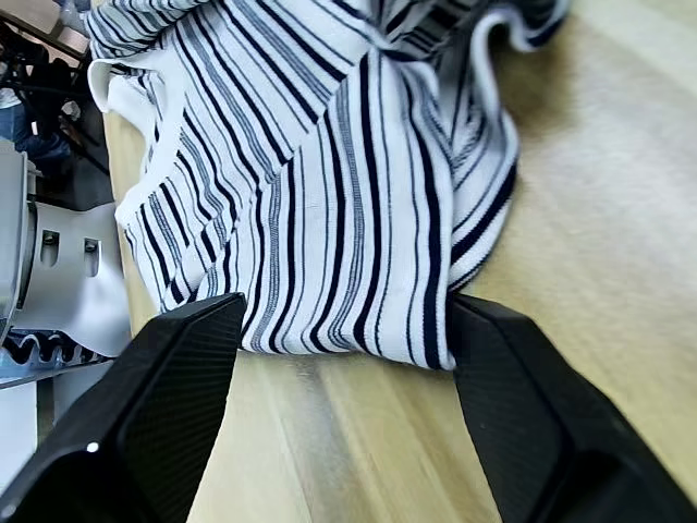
1. Find the depth of pixel 403,109. Use cm. Format: JSON
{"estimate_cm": 10}
2. Guess how far pixel 156,233 is from the lens. Use cm. Format: JSON
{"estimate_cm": 18}
3. What's the depth to pixel 302,245 (cm)? Format: JSON
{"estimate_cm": 12}
4. Pixel 289,368 — depth (cm)? Format: JSON
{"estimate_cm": 12}
5. Given pixel 591,232 and pixel 181,109, return the one farther from the camera. Format: JSON
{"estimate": "pixel 181,109"}
6. Compute the depth of pixel 176,156 in camera coordinates. Use cm. Format: JSON
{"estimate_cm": 19}
7. Work out how far pixel 176,156 is from pixel 156,233. Use cm. Format: JSON
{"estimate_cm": 5}
